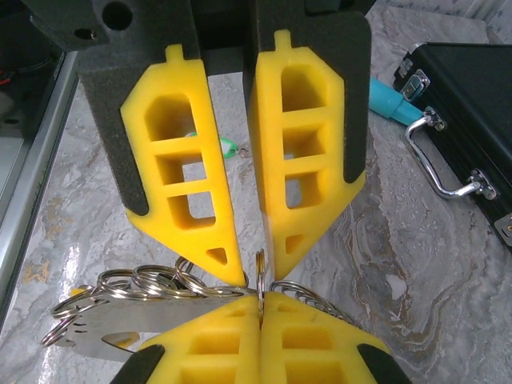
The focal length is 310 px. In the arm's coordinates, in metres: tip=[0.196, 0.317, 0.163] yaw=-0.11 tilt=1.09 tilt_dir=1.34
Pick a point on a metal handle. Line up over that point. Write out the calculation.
Metal handle: at (426, 166)
Going straight down, the gripper lands at: (214, 371)
Offset right in the picture ≈ 0.219 m
Offset up in the picture ≈ 0.198 m
Picture right, in the arm's axes = (cos(yaw), sin(yaw)) = (cos(-0.11), sin(-0.11)) = (0.994, -0.110)
Picture up, in the arm's axes = (-sin(yaw), cos(yaw)) = (0.110, 0.994)
Move = offset right × picture right + offset up × picture up = 0.219 × (0.994, -0.110) + 0.198 × (0.110, 0.994) = (0.239, 0.173) m
Target = tip + move = (0.196, 0.317) + (0.239, 0.173) = (0.435, 0.490) m
Distance to move = √(0.239² + 0.173²) = 0.295 m
Lined up to begin with (within 0.02 m)? 0.295 ≥ 0.02, so no
